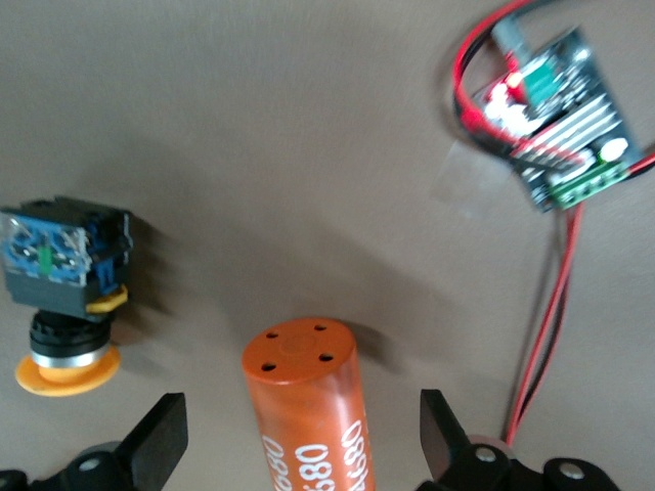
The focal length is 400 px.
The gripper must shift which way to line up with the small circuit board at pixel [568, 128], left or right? right
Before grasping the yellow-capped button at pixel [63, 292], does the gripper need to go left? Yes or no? yes
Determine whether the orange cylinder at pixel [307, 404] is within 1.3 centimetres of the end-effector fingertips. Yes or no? no
